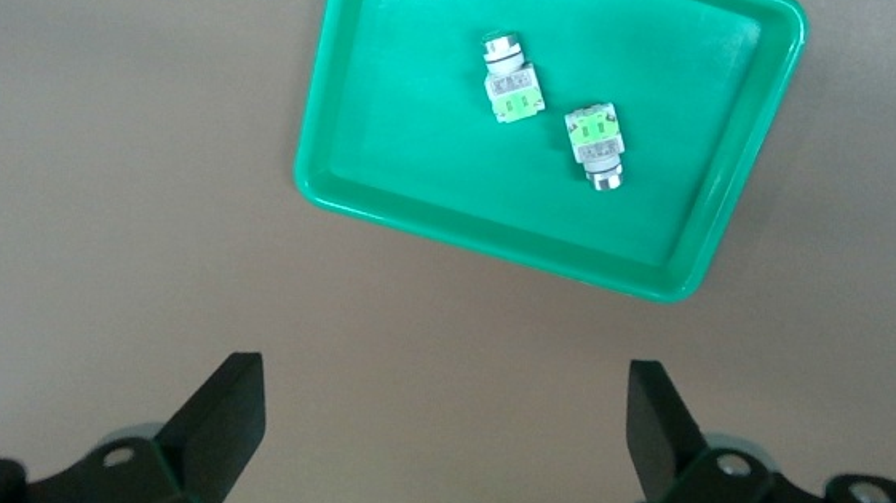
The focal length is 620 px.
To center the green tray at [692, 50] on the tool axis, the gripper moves 16.6cm to the right and 12.0cm up.
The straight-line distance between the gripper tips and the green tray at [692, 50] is 37.7cm.
